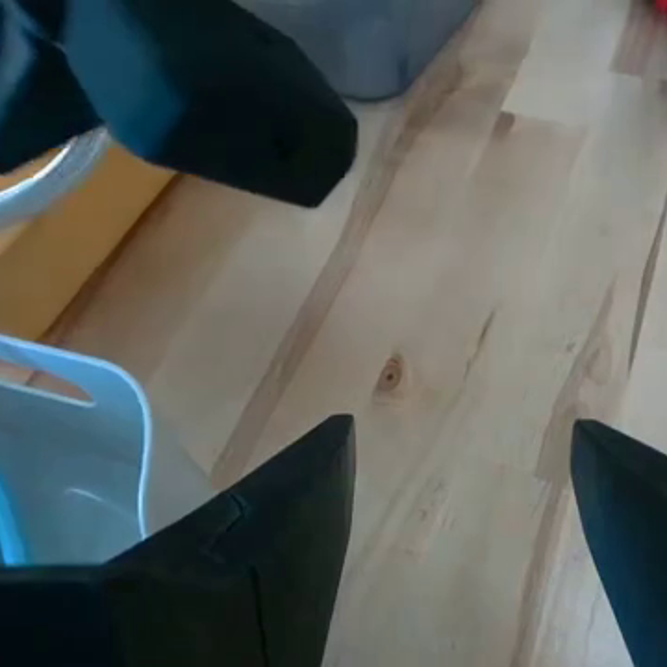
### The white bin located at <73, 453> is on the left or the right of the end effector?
left

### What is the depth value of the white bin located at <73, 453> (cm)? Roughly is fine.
about 21 centimeters

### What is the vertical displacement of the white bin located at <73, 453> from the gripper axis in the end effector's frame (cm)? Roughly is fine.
5 centimeters down

